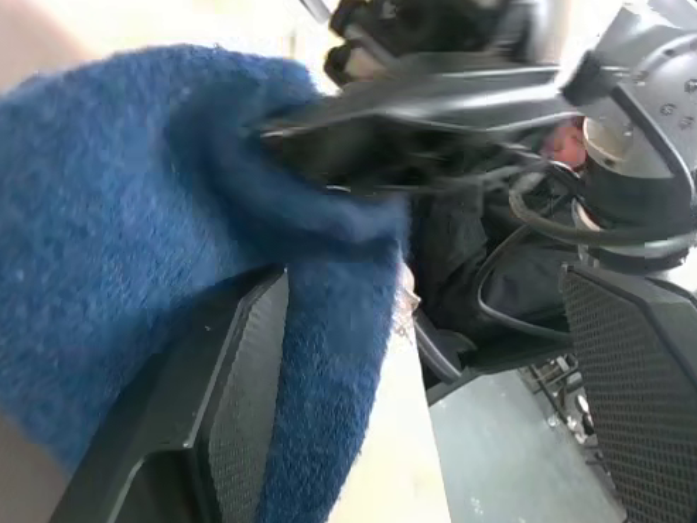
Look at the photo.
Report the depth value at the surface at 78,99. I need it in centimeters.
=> Roughly 8 cm.
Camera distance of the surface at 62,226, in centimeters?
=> The depth is 7 cm.
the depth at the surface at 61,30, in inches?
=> The depth is 7 in.
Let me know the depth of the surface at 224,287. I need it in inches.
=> I'd estimate 4 in.
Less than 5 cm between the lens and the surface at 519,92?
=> No
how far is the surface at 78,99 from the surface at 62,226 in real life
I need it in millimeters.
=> 18 mm
